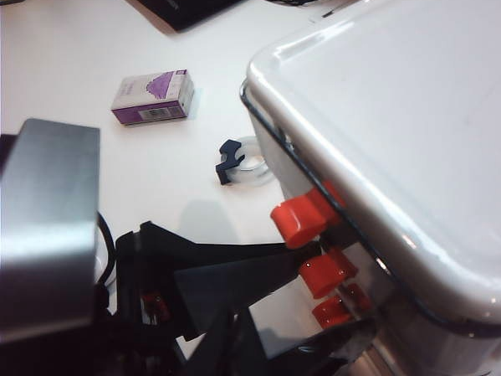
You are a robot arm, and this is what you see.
Query: In a straight line, how far is the box seen at [156, 95] from the fingertips? Measure in inches.
Result: about 13.2 inches
Query: After a 20 inches push forward along its pointing axis, is the end effector still shy of the small black clip seen at [231, 146]?
Result: no
Query: Looking at the image, is the small black clip seen at [231, 146] situated on the gripper's left or right?
Result: left
